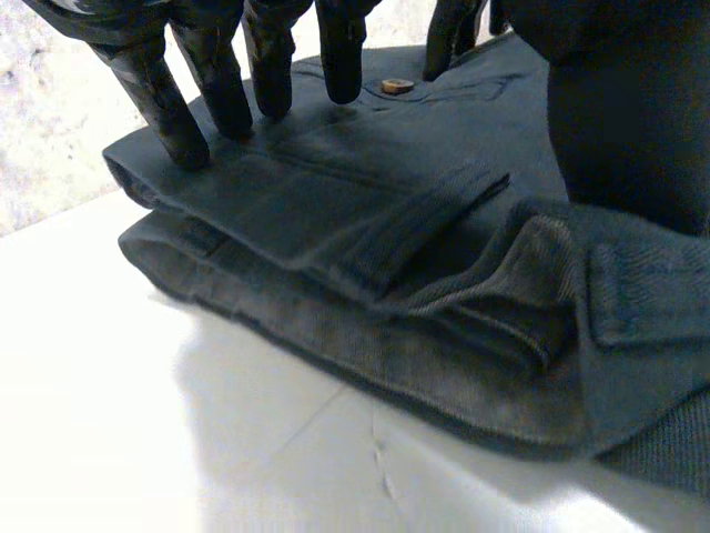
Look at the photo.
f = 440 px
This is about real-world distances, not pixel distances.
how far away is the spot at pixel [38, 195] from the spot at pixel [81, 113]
~4.3in
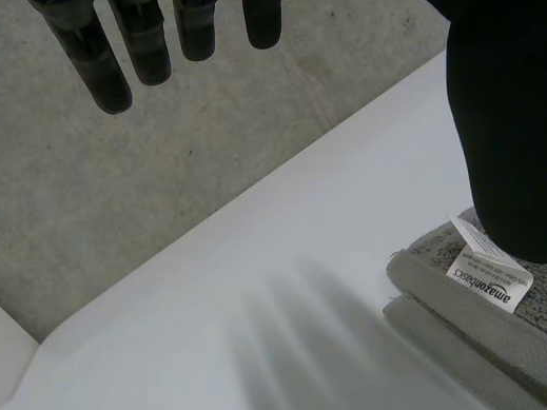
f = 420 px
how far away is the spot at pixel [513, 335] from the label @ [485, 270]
~1.8in
